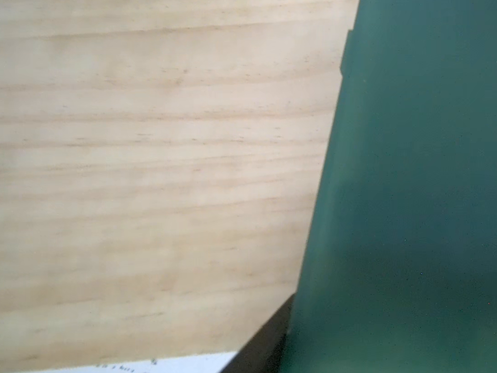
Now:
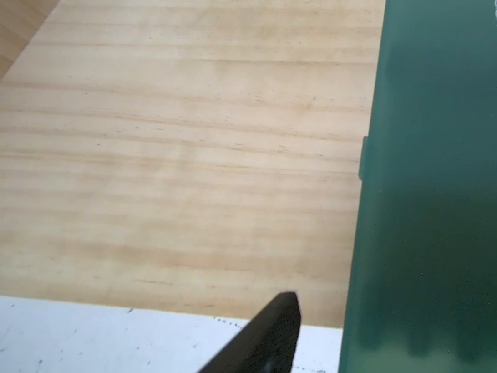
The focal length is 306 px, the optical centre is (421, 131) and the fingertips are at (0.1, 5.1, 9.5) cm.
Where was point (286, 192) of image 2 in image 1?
[147, 190]
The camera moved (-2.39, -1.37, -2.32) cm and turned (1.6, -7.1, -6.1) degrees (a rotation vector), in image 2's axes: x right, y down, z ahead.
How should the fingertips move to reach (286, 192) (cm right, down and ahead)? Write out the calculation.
Match in image 1: (147, 190)
Lens distortion: small
With the camera's turn undone = (147, 190) rotated by (-1.6, 7.1, 6.1) degrees = (203, 168)
Disparity in x = 203 - 286 = -83 px
Pixels from centre = 203 - 421 = -218 px
Depth = (focal length · move right - pixels from centre · move ahead) / disparity = (306 · (-2.39) - (-218) · (-2.32)) / (-83) = (-731.34 - 505.76) / (-83) = -1237.1 / (-83) = 14.9 cm
Right of the camera ≈ -6.6 cm
Down from the camera ≈ 2.7 cm
From the fingertips = (right, down, depth) - fingertips = (-6.6, 2.7, 14.9) - (0.1, 5.1, 9.5) = (-6.7, -2.4, 5.4) cm
Between the fingers? no
